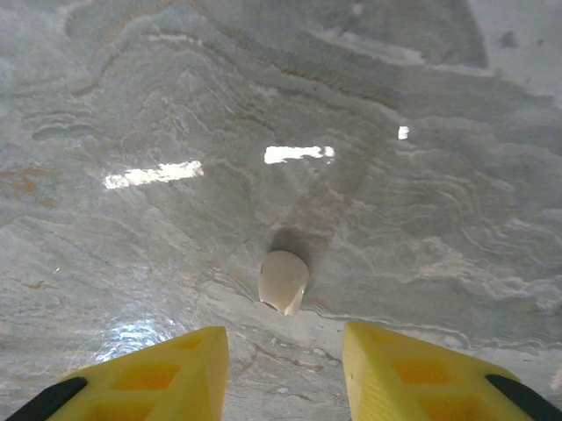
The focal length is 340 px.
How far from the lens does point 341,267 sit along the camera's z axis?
0.377 ft

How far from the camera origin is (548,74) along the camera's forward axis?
74mm

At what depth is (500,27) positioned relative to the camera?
0.069m

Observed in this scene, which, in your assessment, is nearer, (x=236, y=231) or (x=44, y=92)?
(x=44, y=92)

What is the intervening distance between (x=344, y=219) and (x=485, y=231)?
0.043m

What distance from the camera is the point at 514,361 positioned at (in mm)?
148

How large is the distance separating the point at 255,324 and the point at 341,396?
0.075 meters

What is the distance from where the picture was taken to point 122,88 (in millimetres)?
80

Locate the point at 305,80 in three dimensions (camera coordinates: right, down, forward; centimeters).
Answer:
(0.5, -2.9, 7.7)

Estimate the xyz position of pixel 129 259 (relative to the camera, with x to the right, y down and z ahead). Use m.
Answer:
(-0.052, 0.017, 0.116)

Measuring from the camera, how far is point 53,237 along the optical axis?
111 millimetres

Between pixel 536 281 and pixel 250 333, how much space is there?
107mm

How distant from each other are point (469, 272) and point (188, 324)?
108 millimetres

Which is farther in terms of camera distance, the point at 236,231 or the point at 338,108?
the point at 236,231

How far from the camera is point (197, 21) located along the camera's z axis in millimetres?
71

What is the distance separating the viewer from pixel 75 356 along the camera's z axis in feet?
0.526

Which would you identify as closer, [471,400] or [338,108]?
[471,400]
